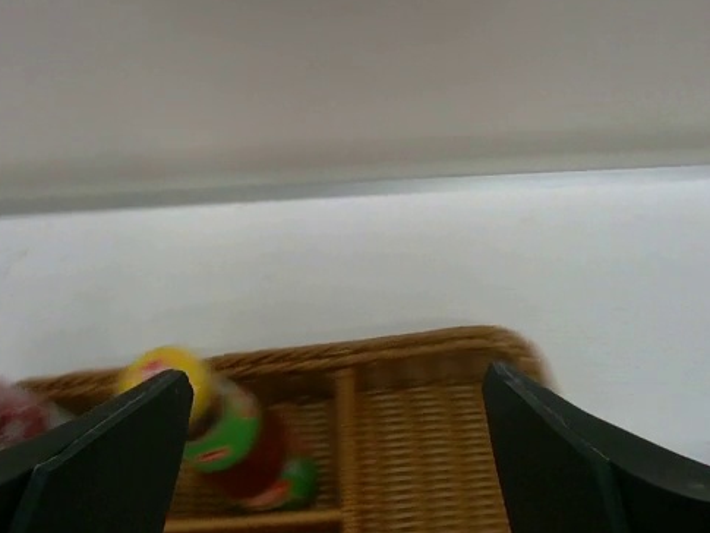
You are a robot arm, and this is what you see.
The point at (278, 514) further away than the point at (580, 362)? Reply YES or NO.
NO.
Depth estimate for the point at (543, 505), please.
~0.101 m.
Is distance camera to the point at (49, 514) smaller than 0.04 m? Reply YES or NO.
NO.
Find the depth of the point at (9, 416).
~0.292 m.
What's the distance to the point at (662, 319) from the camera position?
~0.412 m.
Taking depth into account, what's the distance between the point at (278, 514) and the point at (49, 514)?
~0.262 m.
